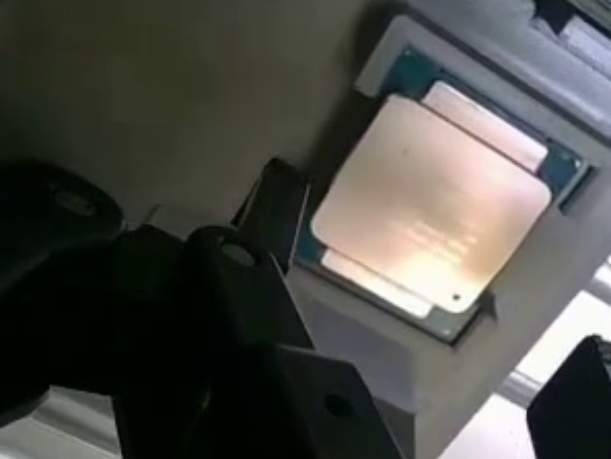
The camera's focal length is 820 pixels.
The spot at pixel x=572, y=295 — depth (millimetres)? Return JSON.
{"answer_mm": 195}
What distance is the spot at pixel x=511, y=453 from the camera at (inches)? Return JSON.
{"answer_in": 9.0}
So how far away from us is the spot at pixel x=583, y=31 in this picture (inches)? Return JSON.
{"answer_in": 5.8}
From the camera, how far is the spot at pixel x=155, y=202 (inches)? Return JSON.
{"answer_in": 7.7}
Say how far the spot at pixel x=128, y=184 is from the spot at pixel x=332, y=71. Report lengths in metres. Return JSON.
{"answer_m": 0.054}
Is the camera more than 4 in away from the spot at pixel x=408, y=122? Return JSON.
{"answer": true}
